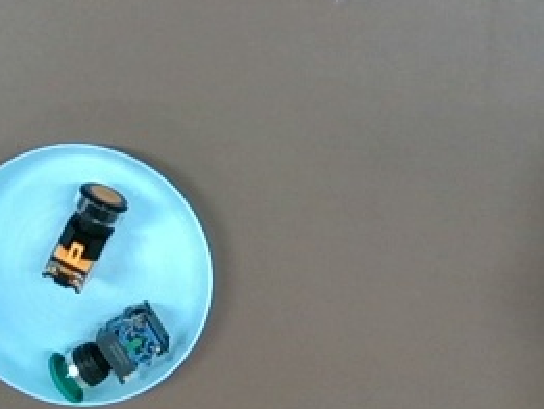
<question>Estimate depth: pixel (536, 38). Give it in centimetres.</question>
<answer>54.2</answer>
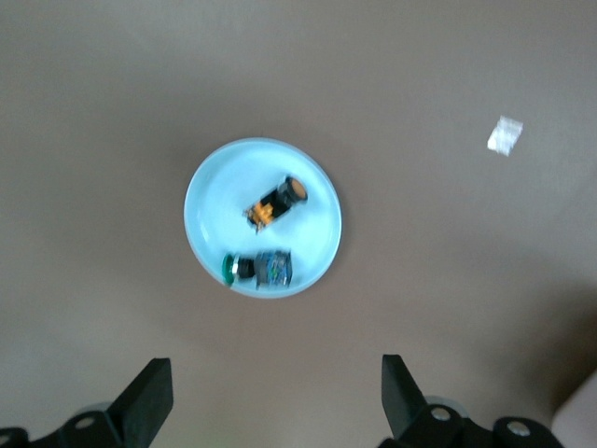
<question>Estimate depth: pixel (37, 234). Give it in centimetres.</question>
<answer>49.8</answer>
